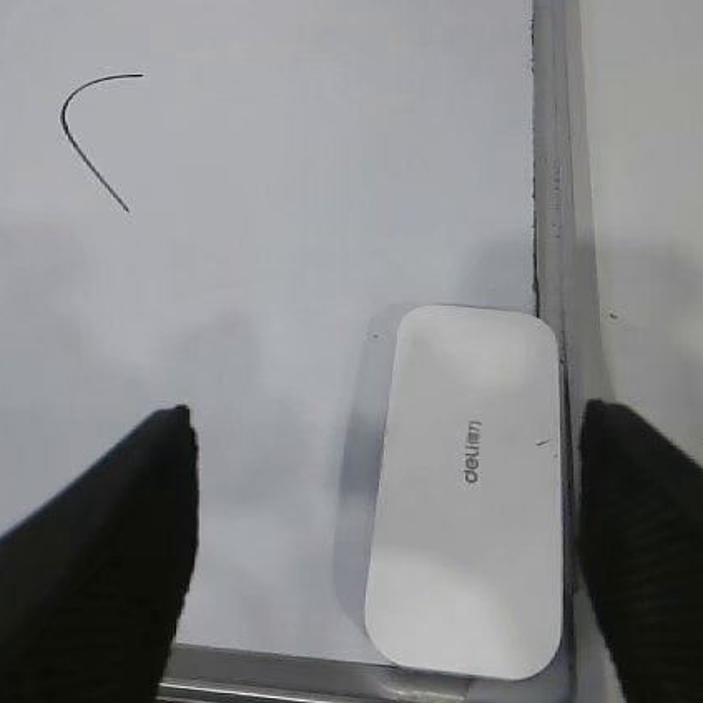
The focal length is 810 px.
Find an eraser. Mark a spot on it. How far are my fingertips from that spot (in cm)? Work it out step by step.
Where the fingertips would meet: pixel (384, 458), depth ≈ 12.1 cm
Eraser: pixel (466, 487), depth ≈ 26.8 cm
Forward = object depth - fingertip depth = 26.8 - 12.1 = 14.7 cm
Right of the fingertips ≈ 2.5 cm
Down from the fingertips ≈ 4.1 cm
Straight-line distance = √(forward² + right² + down²) = √(14.7² + 2.5² + 4.1²) = 15.5 cm
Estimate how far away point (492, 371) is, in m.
0.296
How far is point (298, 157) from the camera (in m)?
0.400
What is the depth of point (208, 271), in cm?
35.9
